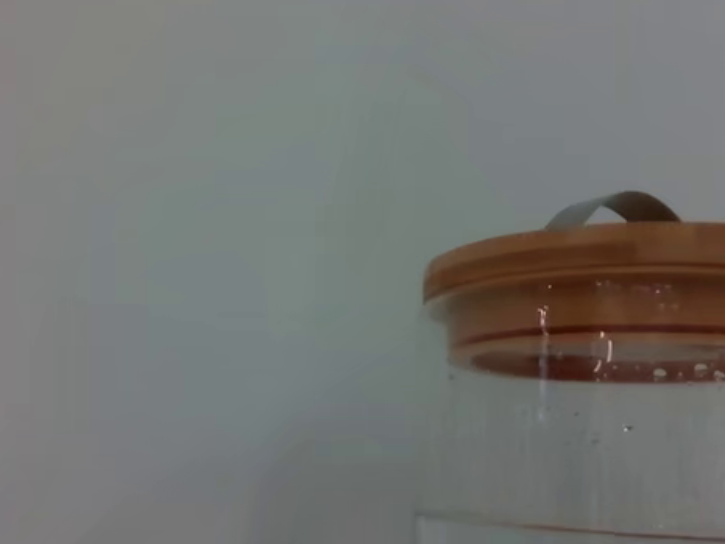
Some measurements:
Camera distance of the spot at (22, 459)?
In this image, the depth of the spot at (22, 459) is roughly 40.1 centimetres.

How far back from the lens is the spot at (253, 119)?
The depth of the spot at (253, 119) is 45.5 centimetres.

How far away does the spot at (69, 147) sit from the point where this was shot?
In camera coordinates, the spot at (69, 147) has a depth of 43.4 centimetres.

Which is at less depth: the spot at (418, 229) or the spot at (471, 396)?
Looking at the spot at (418, 229) and the spot at (471, 396), what sits nearer the lens is the spot at (471, 396).

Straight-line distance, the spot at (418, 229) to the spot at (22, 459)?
Taking depth into account, the spot at (418, 229) and the spot at (22, 459) are 20.9 centimetres apart.

